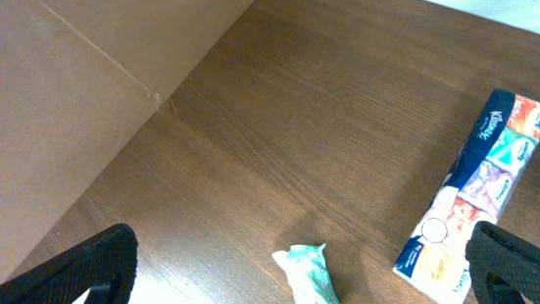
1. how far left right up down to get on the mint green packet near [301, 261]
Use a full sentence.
Pointing the fingers straight at the mint green packet near [301, 261] calls for a shift of 1.5 centimetres to the left and 23.5 centimetres down.
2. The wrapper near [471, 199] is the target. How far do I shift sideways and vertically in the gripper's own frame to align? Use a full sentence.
The in-plane displacement from the gripper axis to the wrapper near [471, 199] amounts to 17.7 centimetres to the right and 15.6 centimetres down.
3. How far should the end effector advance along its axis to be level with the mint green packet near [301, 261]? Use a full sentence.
Moving straight along its axis, the tool tip reaches the level of the mint green packet near [301, 261] after 19.8 centimetres.
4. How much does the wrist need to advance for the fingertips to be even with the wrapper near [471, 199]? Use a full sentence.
Along where the gripper points, the separation between its tips and the wrapper near [471, 199] is 21.4 centimetres.
